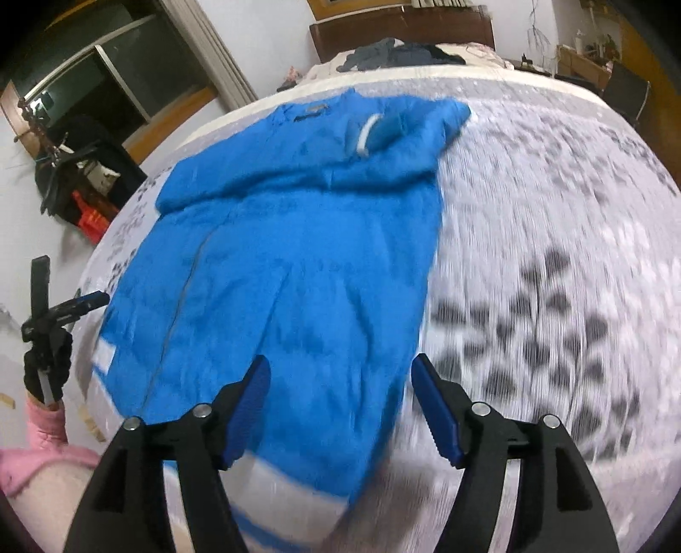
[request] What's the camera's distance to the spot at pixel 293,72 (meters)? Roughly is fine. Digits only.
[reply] 2.03
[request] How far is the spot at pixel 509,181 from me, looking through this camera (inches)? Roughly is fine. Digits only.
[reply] 8
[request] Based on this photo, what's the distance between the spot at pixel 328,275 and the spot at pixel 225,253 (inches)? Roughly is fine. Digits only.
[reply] 5
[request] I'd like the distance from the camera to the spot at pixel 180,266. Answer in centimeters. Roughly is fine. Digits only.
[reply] 26
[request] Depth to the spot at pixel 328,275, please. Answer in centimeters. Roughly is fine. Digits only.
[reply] 19
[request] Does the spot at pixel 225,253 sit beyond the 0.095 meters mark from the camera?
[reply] yes
